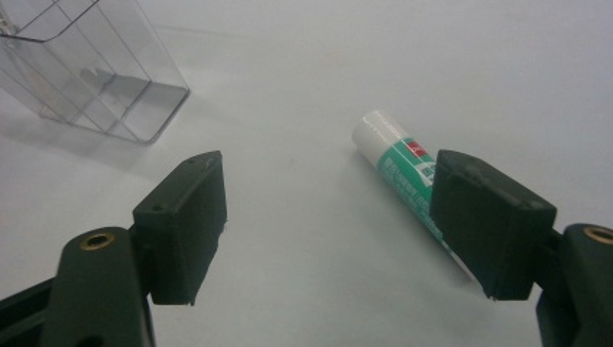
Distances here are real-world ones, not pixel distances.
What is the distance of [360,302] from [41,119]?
29.1 centimetres

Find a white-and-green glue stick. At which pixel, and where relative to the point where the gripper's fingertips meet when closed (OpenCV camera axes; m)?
[405, 180], offset (0.040, -0.003, 0.043)

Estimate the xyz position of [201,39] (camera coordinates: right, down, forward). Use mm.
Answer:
(-95, -122, 285)

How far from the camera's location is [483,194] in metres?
0.079

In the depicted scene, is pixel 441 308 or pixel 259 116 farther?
pixel 259 116

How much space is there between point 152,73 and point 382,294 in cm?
19.8

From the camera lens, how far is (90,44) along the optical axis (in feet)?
0.554

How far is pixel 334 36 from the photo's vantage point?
0.848ft

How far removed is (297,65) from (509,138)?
155 mm

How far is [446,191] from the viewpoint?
3.72 inches

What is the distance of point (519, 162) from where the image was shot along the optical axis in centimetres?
17.5

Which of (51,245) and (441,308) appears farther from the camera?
(51,245)

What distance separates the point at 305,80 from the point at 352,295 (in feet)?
0.511

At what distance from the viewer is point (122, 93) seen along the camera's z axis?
0.196m

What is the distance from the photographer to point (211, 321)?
6.05 inches

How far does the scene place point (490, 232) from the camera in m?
0.078

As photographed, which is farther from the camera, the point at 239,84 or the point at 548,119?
the point at 239,84

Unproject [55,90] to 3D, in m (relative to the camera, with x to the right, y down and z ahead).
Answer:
(-0.157, -0.052, 0.195)
